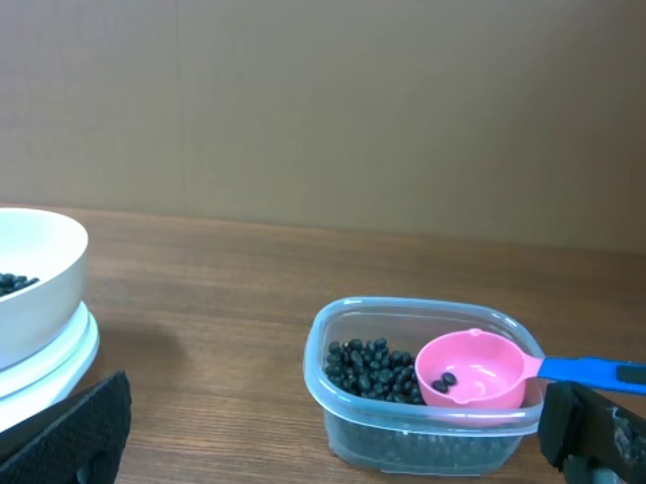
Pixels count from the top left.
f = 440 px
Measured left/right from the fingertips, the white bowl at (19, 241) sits two hundred seventy-seven millimetres to the left.
